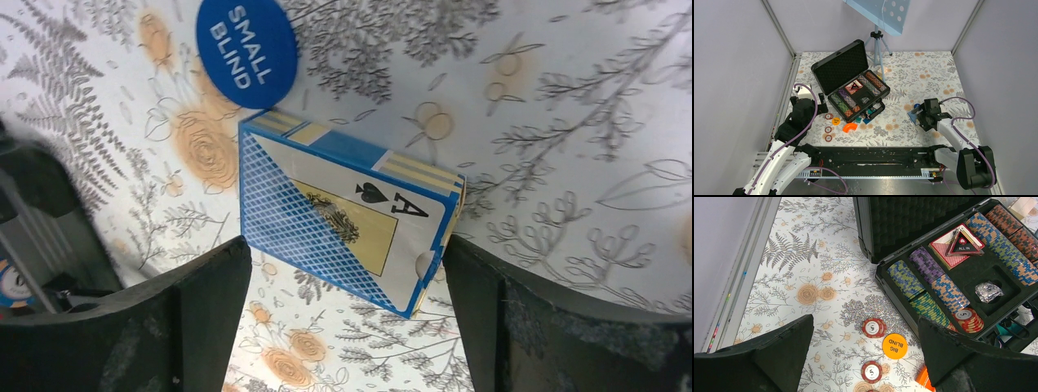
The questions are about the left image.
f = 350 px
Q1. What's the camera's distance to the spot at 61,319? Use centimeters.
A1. roughly 6.3 cm

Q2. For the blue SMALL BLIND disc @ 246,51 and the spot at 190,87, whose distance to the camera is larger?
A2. the spot at 190,87

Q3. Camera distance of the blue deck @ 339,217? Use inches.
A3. roughly 5.3 in

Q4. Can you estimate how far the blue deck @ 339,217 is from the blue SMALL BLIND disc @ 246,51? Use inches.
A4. roughly 3.0 in

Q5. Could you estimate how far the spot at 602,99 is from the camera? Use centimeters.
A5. roughly 10.5 cm

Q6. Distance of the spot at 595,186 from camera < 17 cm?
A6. yes

